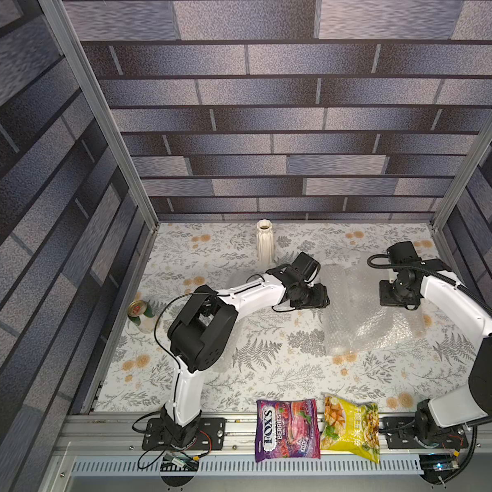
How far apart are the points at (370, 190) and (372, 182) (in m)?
0.036
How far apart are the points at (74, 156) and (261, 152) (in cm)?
54.7
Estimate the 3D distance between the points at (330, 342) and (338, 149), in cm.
64.4
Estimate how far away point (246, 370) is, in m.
0.861
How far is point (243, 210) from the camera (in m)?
1.238
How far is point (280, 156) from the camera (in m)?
1.051
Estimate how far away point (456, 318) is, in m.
0.540
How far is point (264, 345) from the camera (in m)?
0.910
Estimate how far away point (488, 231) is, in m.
0.974
